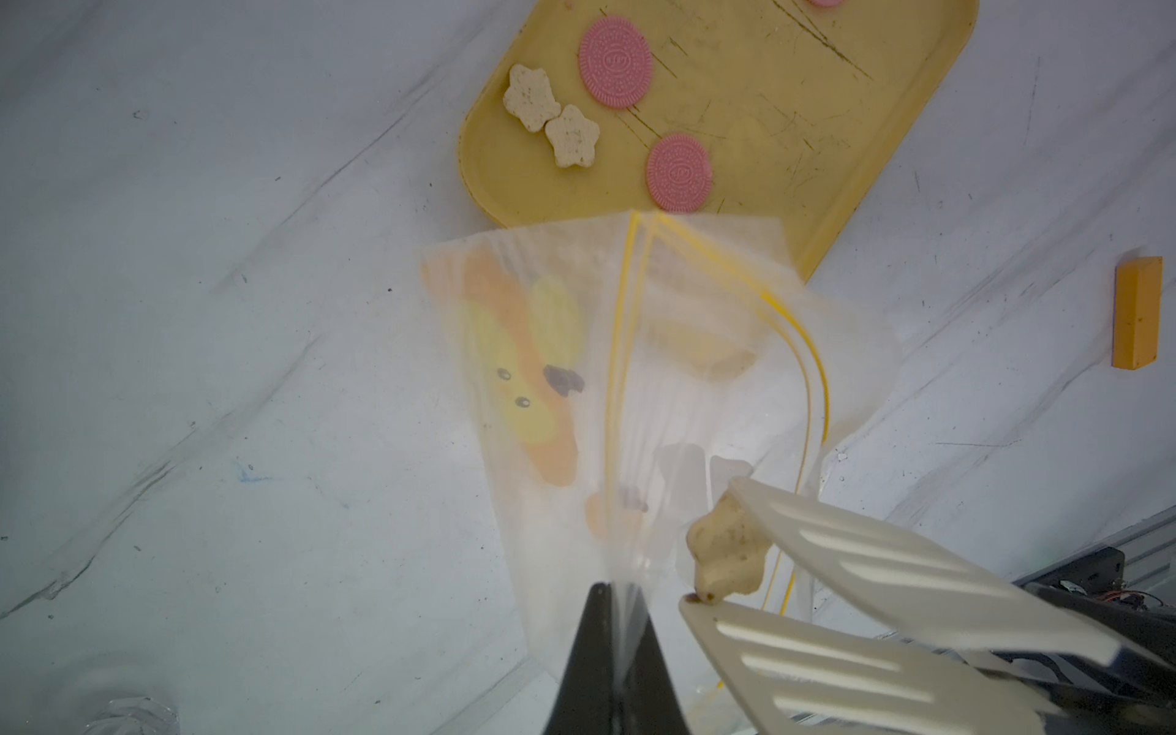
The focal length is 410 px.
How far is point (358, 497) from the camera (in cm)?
24.6
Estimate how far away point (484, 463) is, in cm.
26.0
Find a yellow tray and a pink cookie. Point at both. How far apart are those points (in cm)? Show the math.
Yellow tray: pixel (798, 85), depth ≈ 26.0 cm
Pink cookie: pixel (614, 49), depth ≈ 22.9 cm
Difference across the image ≈ 11.7 cm
Depth difference = 26.0 − 22.9 = 3.1 cm
Distance = √(difference across the image² + depth difference²) = √(11.7² + 3.1²) = 12.1 cm
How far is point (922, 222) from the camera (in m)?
0.30
